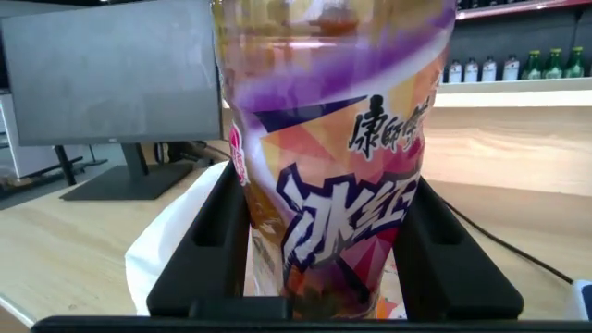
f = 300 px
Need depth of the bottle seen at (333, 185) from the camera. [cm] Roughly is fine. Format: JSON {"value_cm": 8}
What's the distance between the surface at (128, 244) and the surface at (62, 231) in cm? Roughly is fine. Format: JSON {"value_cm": 17}
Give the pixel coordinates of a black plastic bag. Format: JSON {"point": null}
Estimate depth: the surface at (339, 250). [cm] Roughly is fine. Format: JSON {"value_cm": 9}
